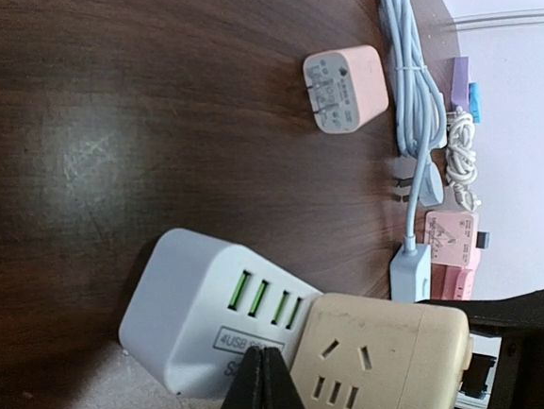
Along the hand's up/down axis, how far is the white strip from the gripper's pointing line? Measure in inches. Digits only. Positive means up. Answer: 1.1
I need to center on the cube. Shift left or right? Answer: right
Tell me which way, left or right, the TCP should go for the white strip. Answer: left
